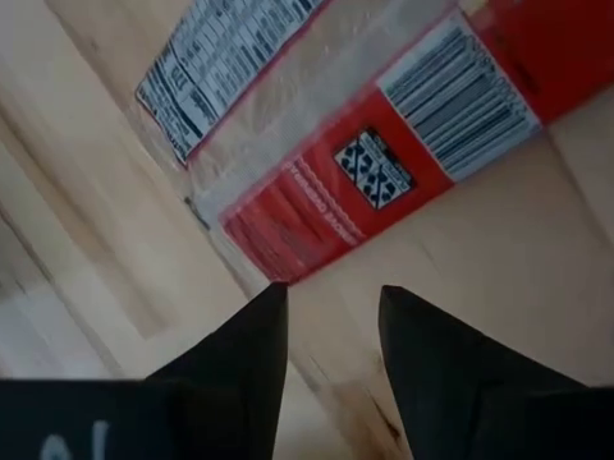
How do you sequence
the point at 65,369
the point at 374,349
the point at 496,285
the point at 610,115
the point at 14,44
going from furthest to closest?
the point at 65,369 > the point at 14,44 > the point at 374,349 > the point at 496,285 > the point at 610,115

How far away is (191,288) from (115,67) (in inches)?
4.19

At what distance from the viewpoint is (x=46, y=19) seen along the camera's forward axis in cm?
18.6

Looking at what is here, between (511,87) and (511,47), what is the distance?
0.011 metres

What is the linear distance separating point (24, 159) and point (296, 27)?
0.583 feet

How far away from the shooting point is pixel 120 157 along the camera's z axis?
0.196 metres

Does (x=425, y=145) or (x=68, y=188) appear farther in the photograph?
(x=68, y=188)

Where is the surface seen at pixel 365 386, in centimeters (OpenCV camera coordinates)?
(2.6, 6.9, 18.2)

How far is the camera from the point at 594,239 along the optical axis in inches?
4.92

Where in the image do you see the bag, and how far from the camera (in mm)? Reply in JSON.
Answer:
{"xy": [402, 122], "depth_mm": 135}

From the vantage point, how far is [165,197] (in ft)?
0.632

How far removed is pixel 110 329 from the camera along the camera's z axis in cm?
24.8

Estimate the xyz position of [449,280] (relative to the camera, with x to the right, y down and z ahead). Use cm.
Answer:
(5.1, 1.8, 14.9)

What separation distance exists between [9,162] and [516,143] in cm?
25.8

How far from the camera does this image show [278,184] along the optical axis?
16.4 centimetres

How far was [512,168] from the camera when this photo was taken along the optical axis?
0.128 meters

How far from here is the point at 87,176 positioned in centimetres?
21.0

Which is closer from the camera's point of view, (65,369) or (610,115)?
(610,115)
